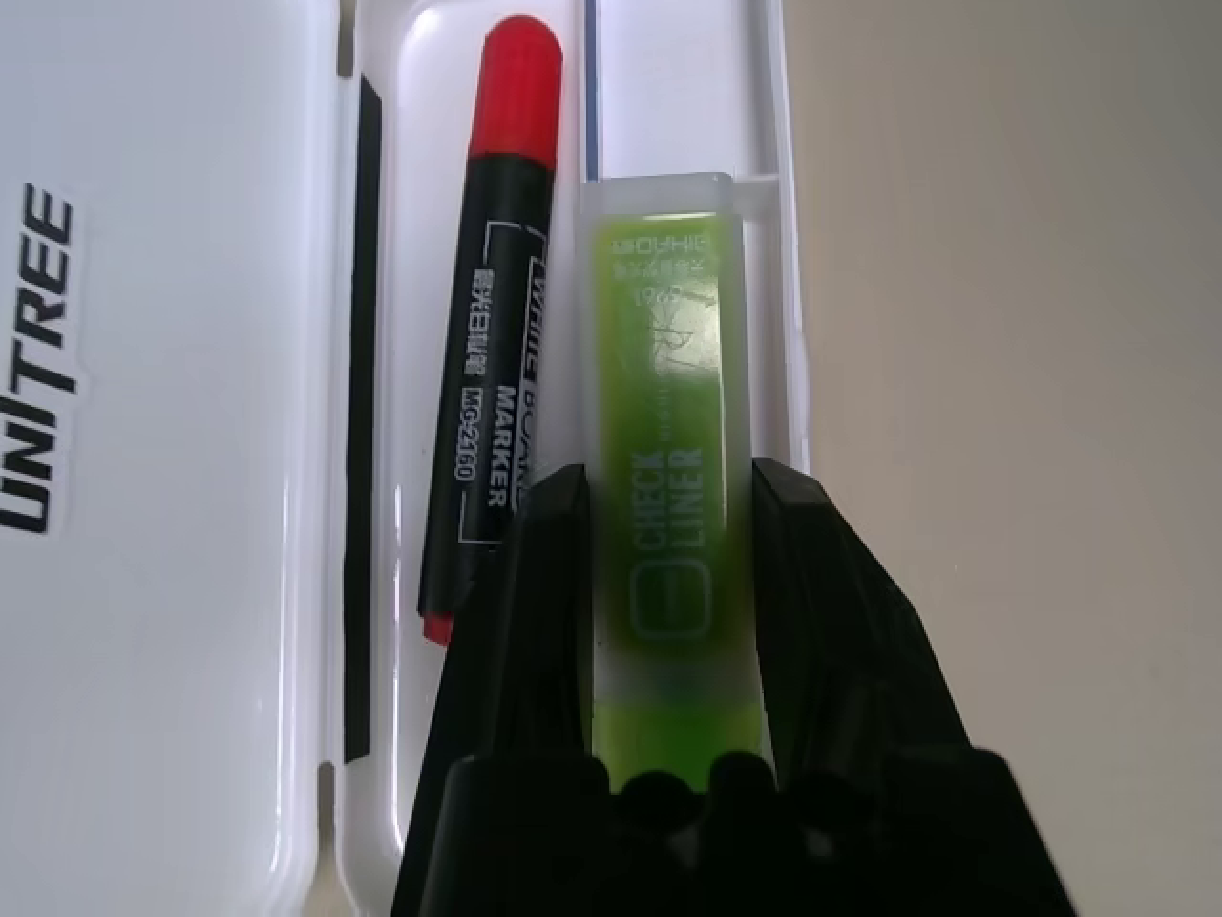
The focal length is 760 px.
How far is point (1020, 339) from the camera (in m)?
0.142
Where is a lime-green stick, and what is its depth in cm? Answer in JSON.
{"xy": [663, 381], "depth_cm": 10.5}
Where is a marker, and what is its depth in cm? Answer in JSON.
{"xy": [493, 381], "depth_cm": 13.7}
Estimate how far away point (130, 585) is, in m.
0.119
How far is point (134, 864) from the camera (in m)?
0.116
